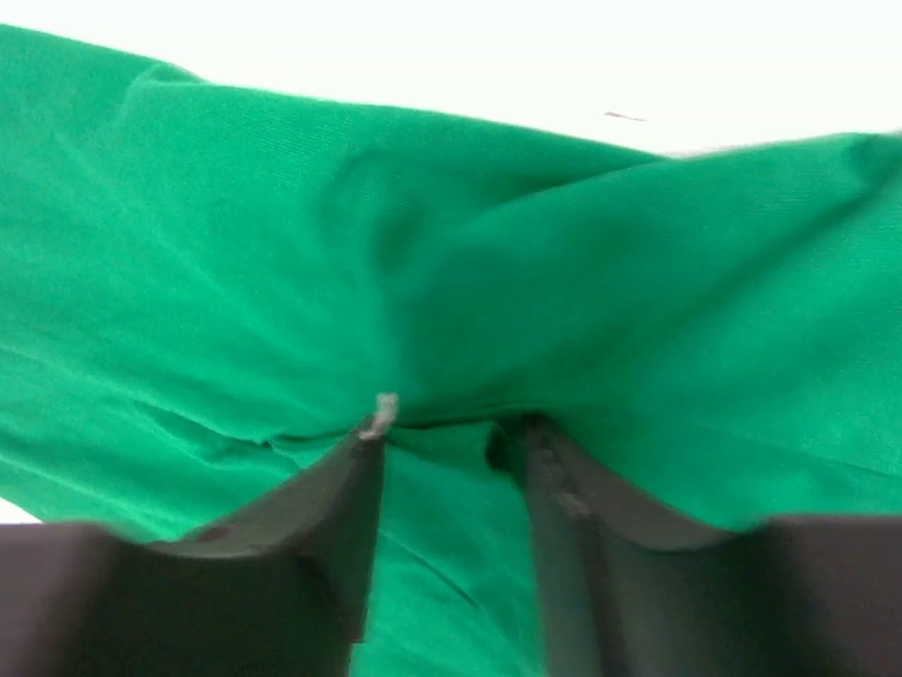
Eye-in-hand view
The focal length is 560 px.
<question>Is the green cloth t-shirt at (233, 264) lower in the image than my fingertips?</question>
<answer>No</answer>
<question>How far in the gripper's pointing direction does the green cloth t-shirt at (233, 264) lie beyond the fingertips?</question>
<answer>Approximately 3.9 centimeters</answer>
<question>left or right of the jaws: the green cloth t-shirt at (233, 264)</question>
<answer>Left</answer>
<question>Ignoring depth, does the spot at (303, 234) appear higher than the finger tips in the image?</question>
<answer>Yes</answer>
